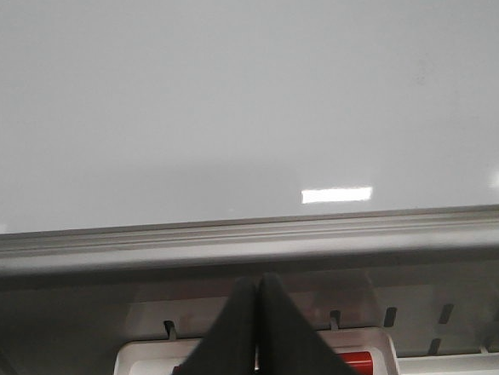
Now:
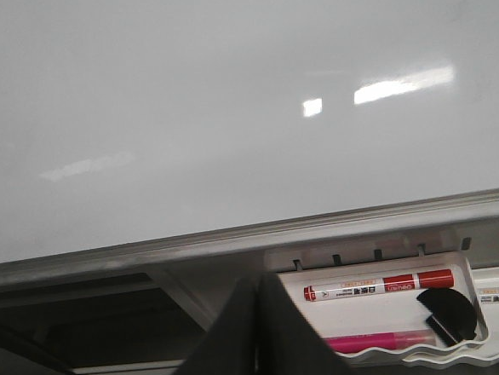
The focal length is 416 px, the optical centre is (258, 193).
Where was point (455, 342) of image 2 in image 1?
out of view
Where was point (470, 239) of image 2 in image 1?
[395, 311]
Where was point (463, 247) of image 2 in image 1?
[386, 323]
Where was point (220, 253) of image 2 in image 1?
[28, 272]
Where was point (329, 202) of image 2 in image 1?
[212, 205]
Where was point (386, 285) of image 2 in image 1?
hidden
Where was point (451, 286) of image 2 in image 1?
out of view
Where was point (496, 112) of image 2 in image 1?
[442, 103]
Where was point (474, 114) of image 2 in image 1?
[414, 102]
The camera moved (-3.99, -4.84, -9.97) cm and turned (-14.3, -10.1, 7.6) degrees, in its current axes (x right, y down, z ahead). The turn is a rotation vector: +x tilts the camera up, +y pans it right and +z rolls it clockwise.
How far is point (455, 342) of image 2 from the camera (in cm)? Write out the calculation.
Same point in image 1: out of view, so can't triangulate
Estimated depth ≈ 38.0 cm
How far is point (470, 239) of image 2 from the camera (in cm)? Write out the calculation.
Same point in image 1: (395, 311)
Lens distortion: small
Without the rotation = (395, 311) rotated by (14.3, 10.1, -7.6) degrees = (484, 184)
Shift in y = 184 - 239 = -55 px
Pixels from centre = 184 - 193 = -9 px
Depth = (focal length × move down - pixels from centre × move ahead) / shift = (416 × (-4.84) - (-9) × (-9.97)) / (-55) = (-2013.44 - 89.73) / (-55) = -2103.17 / (-55) = 38.2 cm
